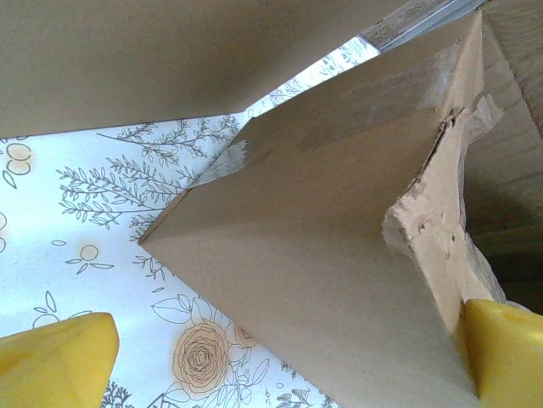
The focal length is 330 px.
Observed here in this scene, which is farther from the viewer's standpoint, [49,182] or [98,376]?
[49,182]

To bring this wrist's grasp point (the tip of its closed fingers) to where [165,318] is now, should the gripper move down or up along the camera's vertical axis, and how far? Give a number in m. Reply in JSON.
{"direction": "down", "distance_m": 0.027}

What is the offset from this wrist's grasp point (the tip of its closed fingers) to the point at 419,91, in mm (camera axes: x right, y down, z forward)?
(45, -71, 12)

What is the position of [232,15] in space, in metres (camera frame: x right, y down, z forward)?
(-0.015, -0.069, 0.121)

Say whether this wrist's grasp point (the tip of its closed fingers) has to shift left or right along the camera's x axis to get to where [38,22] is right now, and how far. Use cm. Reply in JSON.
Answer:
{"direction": "left", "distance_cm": 6.4}

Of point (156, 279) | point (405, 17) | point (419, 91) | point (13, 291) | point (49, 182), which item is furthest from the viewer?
point (405, 17)

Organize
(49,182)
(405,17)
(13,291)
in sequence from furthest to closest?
(405,17) > (49,182) > (13,291)

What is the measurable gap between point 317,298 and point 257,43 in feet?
0.382

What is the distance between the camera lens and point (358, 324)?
10.5cm

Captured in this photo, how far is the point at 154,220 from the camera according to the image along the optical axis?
19.0 cm

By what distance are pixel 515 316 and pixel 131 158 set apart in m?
0.188

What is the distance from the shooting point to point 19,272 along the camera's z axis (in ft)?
0.457

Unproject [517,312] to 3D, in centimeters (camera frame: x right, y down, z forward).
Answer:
(6.2, 2.7, 8.3)

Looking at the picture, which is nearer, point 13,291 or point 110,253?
point 13,291

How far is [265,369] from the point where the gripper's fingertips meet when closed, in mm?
145

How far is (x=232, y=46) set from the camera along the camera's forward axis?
145 millimetres

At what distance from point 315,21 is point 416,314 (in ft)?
0.445

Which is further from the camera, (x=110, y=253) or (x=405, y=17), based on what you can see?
(x=405, y=17)

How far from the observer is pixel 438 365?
0.094m

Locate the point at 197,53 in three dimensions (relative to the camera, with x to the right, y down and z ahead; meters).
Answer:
(-0.033, -0.064, 0.139)

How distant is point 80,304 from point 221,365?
8.7cm

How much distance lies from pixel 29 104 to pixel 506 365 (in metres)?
0.173

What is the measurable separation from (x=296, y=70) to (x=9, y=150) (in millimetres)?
165

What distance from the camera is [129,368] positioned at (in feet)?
0.523

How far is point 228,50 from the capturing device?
148mm

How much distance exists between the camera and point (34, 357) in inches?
2.71

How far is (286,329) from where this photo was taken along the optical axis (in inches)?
5.78
